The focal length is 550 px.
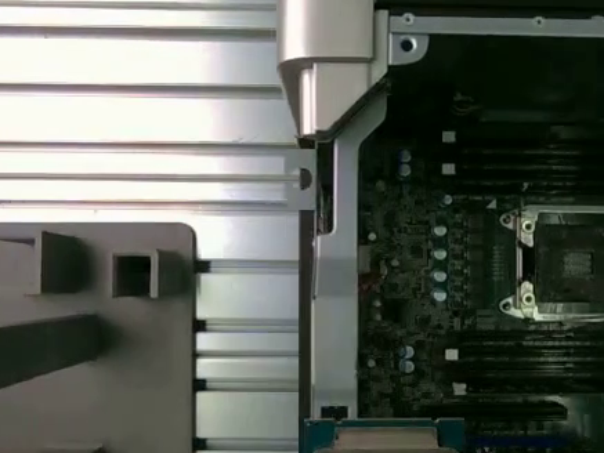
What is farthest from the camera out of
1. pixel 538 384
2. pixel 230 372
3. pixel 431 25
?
pixel 230 372

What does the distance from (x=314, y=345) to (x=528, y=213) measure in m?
0.210

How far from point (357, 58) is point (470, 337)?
20.6 cm

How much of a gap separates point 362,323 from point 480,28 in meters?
0.194

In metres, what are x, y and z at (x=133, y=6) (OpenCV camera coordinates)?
(-0.114, -0.150, 0.396)

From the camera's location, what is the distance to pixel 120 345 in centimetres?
36.8

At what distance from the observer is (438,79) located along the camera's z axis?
0.274 m

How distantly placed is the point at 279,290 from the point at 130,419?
0.424ft

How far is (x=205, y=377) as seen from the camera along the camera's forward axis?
0.369 m

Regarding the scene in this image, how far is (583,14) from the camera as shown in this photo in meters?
0.205

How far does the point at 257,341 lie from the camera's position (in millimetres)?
369

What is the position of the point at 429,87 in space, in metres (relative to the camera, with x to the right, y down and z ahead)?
(0.067, -0.073, 0.288)

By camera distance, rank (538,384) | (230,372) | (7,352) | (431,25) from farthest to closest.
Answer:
1. (230,372)
2. (538,384)
3. (7,352)
4. (431,25)

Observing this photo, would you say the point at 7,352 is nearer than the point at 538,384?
Yes

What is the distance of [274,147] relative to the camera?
14.97 inches

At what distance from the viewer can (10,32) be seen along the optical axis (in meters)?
0.400

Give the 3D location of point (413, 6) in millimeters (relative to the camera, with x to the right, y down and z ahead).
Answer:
(42, -83, 208)

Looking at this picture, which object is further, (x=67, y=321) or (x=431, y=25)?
(x=67, y=321)

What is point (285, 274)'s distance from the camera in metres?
0.372

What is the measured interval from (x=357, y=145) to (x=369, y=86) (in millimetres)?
24

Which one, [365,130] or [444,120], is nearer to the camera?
[365,130]

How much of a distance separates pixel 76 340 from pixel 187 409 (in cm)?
8.2

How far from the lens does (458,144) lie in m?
0.350
